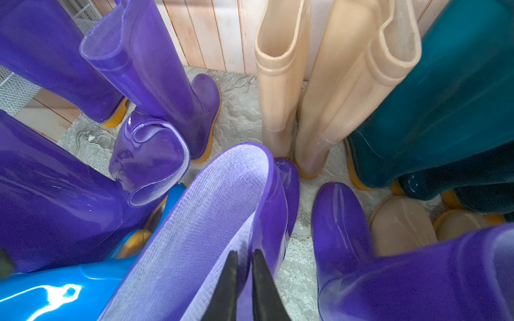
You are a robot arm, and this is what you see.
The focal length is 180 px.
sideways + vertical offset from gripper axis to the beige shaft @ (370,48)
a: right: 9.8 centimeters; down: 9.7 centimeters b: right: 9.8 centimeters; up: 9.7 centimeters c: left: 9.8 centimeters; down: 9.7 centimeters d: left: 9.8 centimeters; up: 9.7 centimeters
b
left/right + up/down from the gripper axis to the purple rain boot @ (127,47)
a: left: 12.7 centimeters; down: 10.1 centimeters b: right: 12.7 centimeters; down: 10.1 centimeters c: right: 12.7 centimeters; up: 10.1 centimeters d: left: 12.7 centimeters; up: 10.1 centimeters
d
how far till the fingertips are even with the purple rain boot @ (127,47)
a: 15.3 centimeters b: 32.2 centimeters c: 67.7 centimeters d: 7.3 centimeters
a
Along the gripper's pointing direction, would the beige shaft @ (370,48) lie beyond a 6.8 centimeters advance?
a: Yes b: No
a
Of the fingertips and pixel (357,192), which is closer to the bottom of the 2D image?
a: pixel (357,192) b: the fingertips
b
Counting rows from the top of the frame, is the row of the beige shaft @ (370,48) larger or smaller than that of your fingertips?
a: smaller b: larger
a
